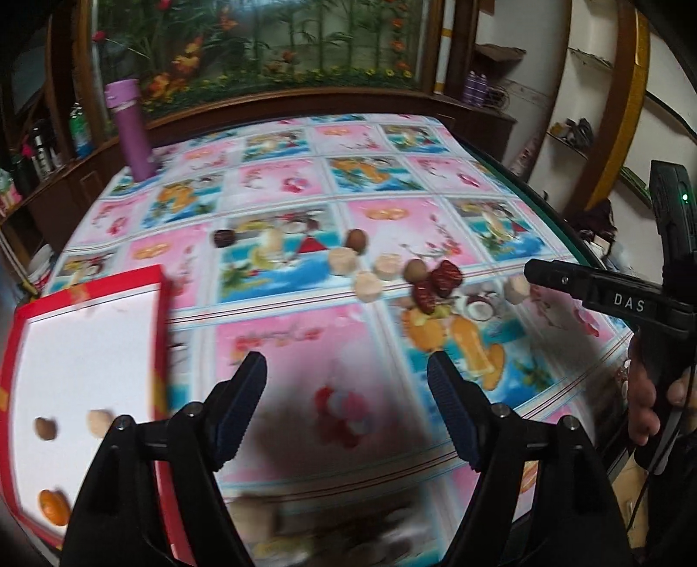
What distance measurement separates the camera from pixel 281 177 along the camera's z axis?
358 millimetres

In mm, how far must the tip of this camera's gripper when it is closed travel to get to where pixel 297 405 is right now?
64

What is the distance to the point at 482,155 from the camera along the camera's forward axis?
0.479 meters

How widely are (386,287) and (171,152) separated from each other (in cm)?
58.0

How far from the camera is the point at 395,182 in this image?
1.188ft

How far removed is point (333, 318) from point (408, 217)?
165 millimetres

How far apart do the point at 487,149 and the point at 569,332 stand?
155.0cm

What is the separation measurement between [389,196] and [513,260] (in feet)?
0.578

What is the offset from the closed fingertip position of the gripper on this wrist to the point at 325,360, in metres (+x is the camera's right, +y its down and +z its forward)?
(-0.014, 0.017, 0.058)

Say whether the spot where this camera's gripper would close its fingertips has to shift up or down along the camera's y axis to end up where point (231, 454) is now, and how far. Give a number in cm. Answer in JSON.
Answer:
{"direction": "down", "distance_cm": 1.8}

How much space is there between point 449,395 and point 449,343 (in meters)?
0.125

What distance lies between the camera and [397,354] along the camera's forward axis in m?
0.193

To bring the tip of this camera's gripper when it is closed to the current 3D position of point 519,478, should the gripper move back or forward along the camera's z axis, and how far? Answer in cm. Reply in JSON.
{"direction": "back", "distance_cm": 8.9}

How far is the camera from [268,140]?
455 mm

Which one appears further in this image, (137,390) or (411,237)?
(411,237)

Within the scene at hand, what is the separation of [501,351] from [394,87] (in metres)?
1.444

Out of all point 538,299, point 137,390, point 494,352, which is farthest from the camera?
point 538,299

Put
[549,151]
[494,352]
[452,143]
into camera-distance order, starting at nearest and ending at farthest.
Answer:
[494,352]
[452,143]
[549,151]

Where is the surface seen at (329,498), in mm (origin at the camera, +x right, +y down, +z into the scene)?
(-9, 127, 124)

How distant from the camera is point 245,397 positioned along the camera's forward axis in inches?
3.39

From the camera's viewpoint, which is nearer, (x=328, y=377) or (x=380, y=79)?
(x=328, y=377)

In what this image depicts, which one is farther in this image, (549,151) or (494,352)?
(549,151)

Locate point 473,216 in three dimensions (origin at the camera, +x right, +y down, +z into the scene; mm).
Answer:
(172, -95, 322)

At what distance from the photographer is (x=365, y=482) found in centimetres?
13.2

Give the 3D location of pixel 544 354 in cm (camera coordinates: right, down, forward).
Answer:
(18.2, 6.1, 19.0)

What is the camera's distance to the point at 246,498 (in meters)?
0.119

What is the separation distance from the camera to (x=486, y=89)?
102.4 centimetres
